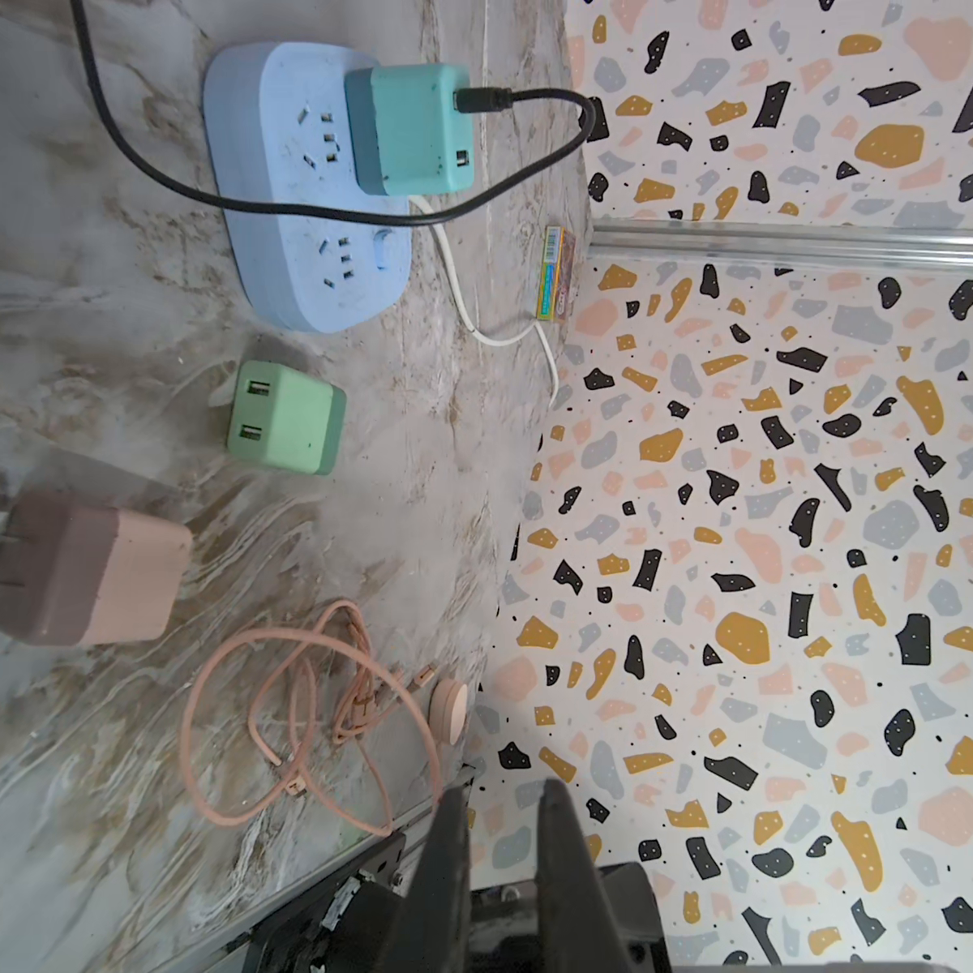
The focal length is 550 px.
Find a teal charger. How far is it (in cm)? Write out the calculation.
Location: (412, 136)
Edge pixels: (351, 134), (472, 125)
Size in pixels = sqrt((472 - 351)**2 + (134 - 125)**2) = 121 px
Real size ~ 5.0 cm
Distance = focal length * real size / size in pixels = 550 * 5.0 / 121 = 22.7 cm
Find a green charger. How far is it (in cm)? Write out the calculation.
Location: (287, 413)
Edge pixels: (234, 407), (342, 428)
Size in pixels = sqrt((342 - 234)**2 + (428 - 407)**2) = 110 px
Real size ~ 4.7 cm
Distance = focal length * real size / size in pixels = 550 * 4.7 / 110 = 23.5 cm
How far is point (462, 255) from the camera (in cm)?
40.7
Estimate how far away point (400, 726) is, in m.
0.462
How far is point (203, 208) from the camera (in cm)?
20.6
